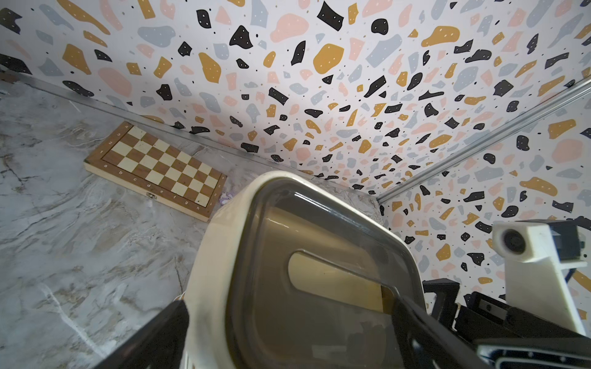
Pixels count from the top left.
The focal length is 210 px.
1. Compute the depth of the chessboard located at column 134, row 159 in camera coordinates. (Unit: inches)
I'd say 16.7 in.
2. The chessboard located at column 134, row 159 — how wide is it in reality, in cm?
About 12.3 cm across.
